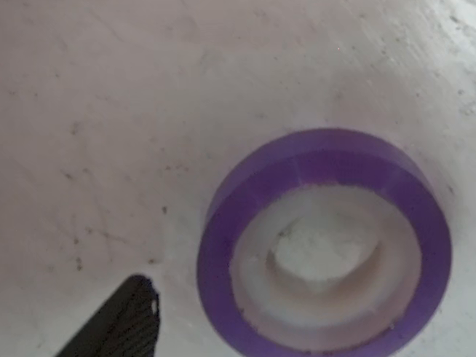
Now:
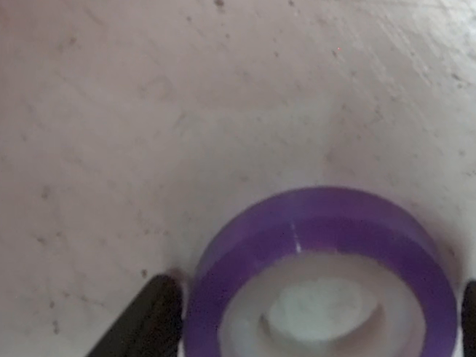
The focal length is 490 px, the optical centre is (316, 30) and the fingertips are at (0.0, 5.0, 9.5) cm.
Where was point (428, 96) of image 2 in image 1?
[430, 37]
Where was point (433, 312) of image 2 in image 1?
[429, 244]
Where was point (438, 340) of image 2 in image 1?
[434, 271]
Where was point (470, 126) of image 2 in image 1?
[467, 66]
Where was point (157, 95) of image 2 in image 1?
[182, 33]
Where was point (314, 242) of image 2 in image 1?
[317, 176]
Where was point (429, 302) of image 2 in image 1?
[425, 235]
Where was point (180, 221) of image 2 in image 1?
[199, 157]
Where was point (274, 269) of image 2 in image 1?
[279, 203]
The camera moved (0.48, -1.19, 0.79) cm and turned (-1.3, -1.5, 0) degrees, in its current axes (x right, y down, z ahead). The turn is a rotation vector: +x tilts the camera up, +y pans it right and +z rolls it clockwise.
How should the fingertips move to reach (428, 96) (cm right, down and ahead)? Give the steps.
In image 1: (430, 37)
Lens distortion: small
Without the rotation = (430, 37) rotated by (1.3, 1.5, 0) degrees = (444, 26)
Parallax in y = 26 − 96 = -70 px
Pixels from centre = 26 − 30 = -4 px
Depth = (focal length × move down − pixels from centre × move ahead) ÷ parallax = (490 × (-1.19) − (-4) × 0.79) ÷ (-70) = (-583.1 − (-3.16)) ÷ (-70) = -579.94 ÷ (-70) = 8.3 cm
Right of the camera = (x − centre x) × depth ÷ focal length = (428 − 316) × 8.3 ÷ 490 = 1.9 cm
Down from the camera = (y − centre y) × depth ÷ focal length = (96 − 30) × 8.3 ÷ 490 = 1.1 cm
From the fingertips = (right, down, depth) − fingertips = (1.9, 1.1, 8.3) − (0.0, 5.0, 9.5) = (1.9, -3.9, -1.2) cm
Would the fingertips close on that exact spot? no
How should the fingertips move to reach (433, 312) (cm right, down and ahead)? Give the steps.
In image 1: (429, 244)
Lens distortion: small
Without the rotation = (429, 244) rotated by (1.3, 1.5, 0) degrees = (441, 232)
Parallax in y = 232 − 312 = -80 px
Pixels from centre = 232 − 30 = 202 px
Depth = (focal length × move down − pixels from centre × move ahead) ÷ parallax = (490 × (-1.19) − 202 × 0.79) ÷ (-80) = (-583.1 − 159.58) ÷ (-80) = -742.68 ÷ (-80) = 9.3 cm
Right of the camera ≈ 2.2 cm
Down from the camera ≈ 5.0 cm
From the fingertips = (right, down, depth) − fingertips = (2.2, 5.0, 9.3) − (0.0, 5.0, 9.5) = (2.2, 0.0, -0.2) cm
Would the fingertips close on that exact spot? maybe
